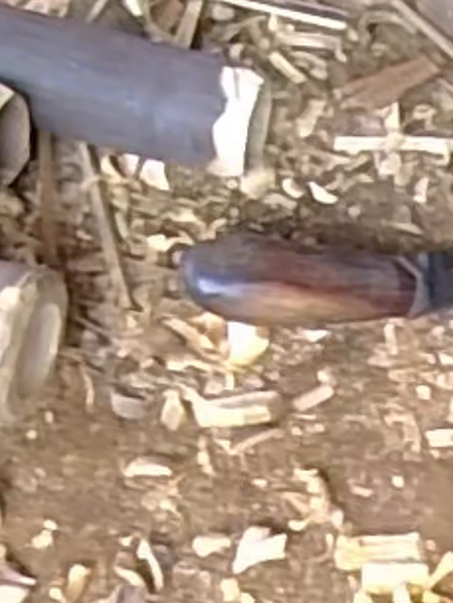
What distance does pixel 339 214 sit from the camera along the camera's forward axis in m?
0.622

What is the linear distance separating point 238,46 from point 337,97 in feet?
0.249

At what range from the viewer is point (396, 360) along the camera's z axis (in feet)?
1.854

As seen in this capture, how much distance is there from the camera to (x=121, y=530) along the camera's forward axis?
50.0 centimetres

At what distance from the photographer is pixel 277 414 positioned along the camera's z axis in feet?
1.761

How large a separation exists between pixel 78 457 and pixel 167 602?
0.257 ft

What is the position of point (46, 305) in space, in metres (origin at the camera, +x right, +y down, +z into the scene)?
(-0.078, 0.001, 0.492)

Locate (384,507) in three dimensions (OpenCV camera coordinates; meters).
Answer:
(0.072, 0.092, 0.518)

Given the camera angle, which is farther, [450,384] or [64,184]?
[64,184]

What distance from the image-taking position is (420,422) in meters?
0.545

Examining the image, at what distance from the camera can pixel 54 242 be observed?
59.1 centimetres

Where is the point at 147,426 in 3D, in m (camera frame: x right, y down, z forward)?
(-0.037, 0.057, 0.532)

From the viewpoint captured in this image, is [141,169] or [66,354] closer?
[66,354]

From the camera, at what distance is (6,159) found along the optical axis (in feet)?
1.942

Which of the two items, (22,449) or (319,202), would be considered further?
(319,202)

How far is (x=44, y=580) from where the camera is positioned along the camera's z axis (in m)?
0.483

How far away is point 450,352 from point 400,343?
25 millimetres

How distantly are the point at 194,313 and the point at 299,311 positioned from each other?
53 mm

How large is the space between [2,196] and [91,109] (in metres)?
0.068

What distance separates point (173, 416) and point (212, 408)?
0.019 meters

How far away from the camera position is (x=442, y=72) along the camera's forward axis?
70.8 centimetres
